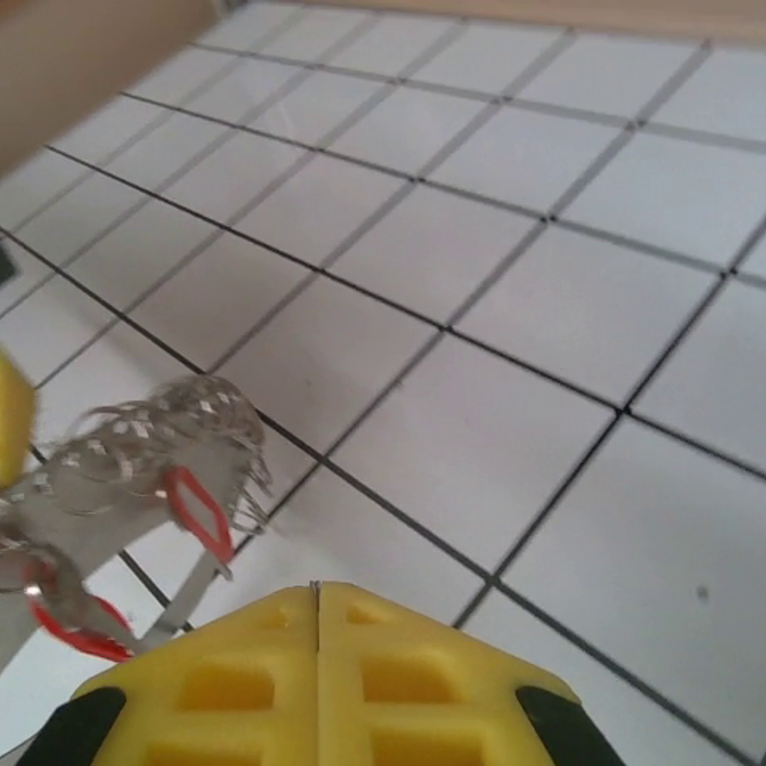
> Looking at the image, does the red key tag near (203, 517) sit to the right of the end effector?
no
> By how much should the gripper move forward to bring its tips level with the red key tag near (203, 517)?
104 mm
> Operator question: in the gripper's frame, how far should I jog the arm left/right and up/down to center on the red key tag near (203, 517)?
left 37 mm, down 62 mm
